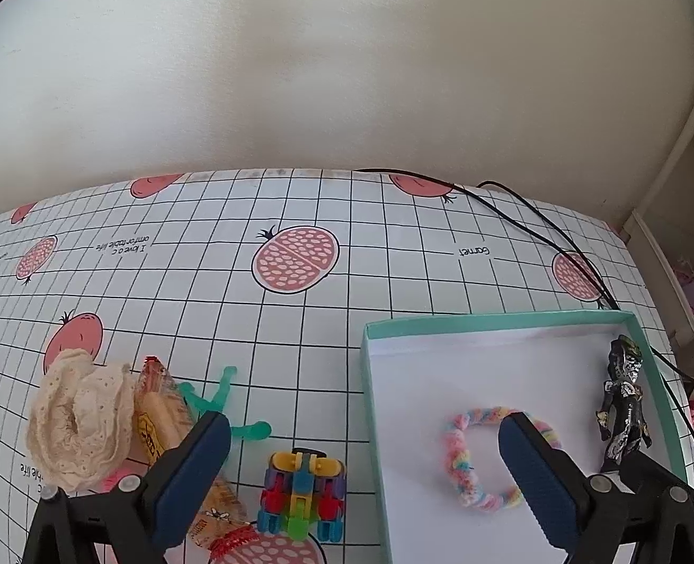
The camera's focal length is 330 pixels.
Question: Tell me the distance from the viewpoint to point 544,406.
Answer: 6.8in, roughly.

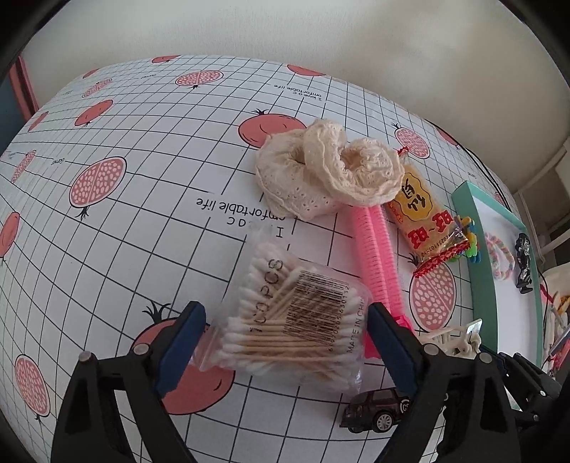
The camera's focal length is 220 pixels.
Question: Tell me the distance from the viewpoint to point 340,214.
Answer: 6.5in, roughly.

